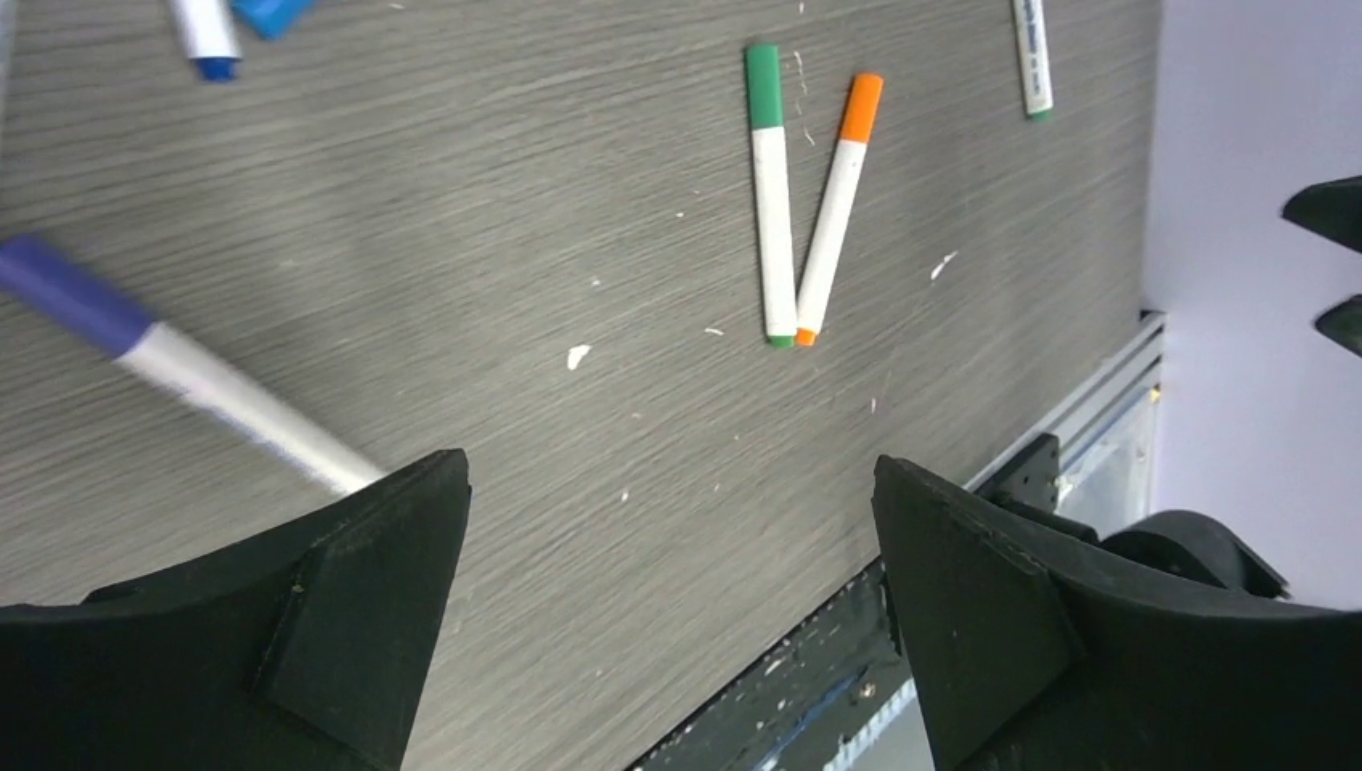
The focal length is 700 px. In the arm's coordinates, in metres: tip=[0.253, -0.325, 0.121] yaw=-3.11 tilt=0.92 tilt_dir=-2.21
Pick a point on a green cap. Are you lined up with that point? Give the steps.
Green cap: pixel (763, 55)
Spot straight below the gripper: (472, 393)
Offset right in the image ≈ 0.118 m
Offset up in the image ≈ 0.120 m
Image right, in the arm's axes = (cos(yaw), sin(yaw)) = (cos(-3.11), sin(-3.11)) = (-1.000, -0.032)
Image up, in the arm's axes = (-sin(yaw), cos(yaw)) = (0.032, -1.000)
Move = offset right × image right + offset up × image up = 0.118 × (-1.000, -0.032) + 0.120 × (0.032, -1.000) = (-0.114, -0.124) m
New position = tip + move = (0.253, -0.325) + (-0.114, -0.124) = (0.139, -0.449) m
Length of the move = √((-0.114)² + (-0.124)²) = 0.168 m
Lined up (within 0.02 m)? 0.168 ≥ 0.02, so no
